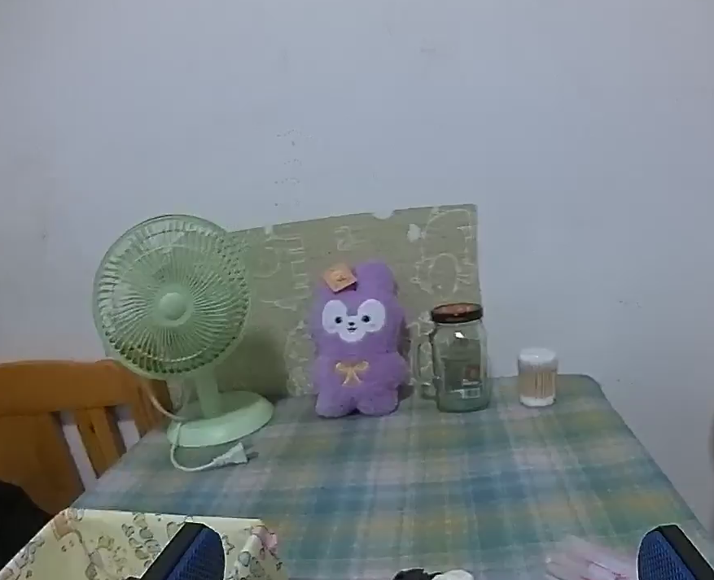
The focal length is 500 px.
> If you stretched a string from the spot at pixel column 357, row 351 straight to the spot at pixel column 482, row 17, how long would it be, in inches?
21.4 inches
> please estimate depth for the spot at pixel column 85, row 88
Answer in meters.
Approximately 0.786 meters.
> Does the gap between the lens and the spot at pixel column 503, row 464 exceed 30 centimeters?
yep
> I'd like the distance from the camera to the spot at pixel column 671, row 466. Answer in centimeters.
Close to 73.6 centimeters.
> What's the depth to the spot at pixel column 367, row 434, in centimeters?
The depth is 63.5 centimeters.
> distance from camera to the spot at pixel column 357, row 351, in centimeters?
68.8 centimeters from the camera.
